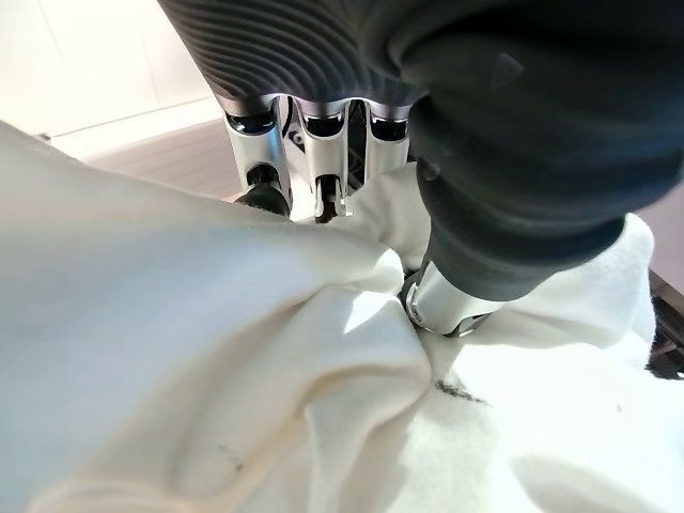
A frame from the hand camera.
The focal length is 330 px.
> Estimate the camera's range to the point at (493,55). Write numbers in words.
forty-eight millimetres
> For this image, determine the depth of the point at (504,296). Write numbers in words.
seventy-six millimetres
> How far does the point at (133,292) lie from the point of view of this shot? Write numbers in words.
ninety millimetres
> For this image, determine the depth of the point at (102,246). Write numbers in words.
eighty-nine millimetres
> Give me the range from the camera to the point at (391,117). Write numbers in words.
one hundred fifteen millimetres
> what is distance of the point at (454,388) to the camera
Write numbers in words.
eighty-three millimetres
